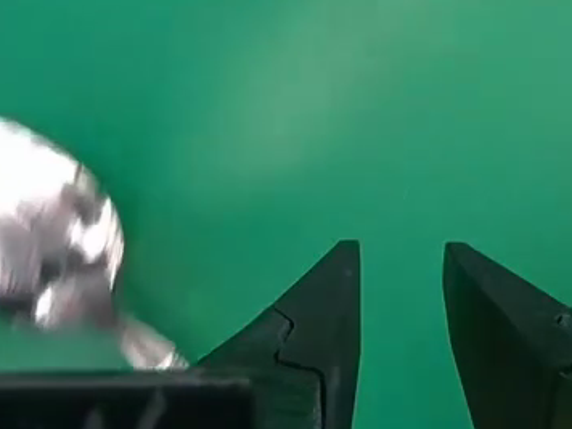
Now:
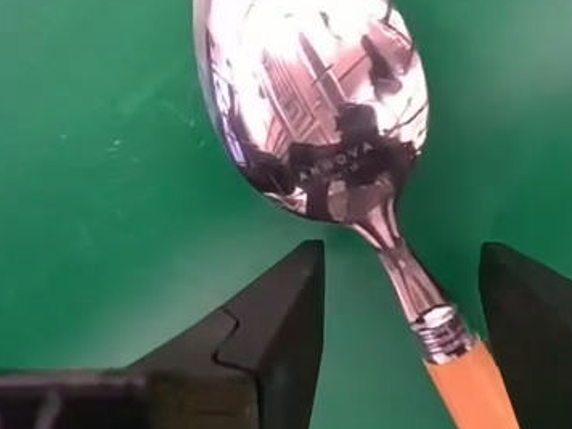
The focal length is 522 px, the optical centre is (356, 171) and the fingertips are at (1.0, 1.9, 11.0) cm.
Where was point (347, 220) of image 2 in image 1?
[82, 319]
